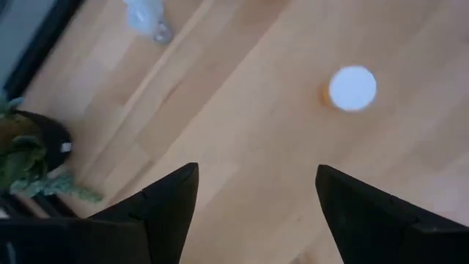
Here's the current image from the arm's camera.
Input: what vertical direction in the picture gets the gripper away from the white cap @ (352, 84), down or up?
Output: down
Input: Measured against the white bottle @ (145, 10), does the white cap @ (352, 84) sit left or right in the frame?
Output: right
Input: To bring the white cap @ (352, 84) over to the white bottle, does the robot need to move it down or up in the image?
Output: up
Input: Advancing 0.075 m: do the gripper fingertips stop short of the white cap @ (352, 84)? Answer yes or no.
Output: Yes.
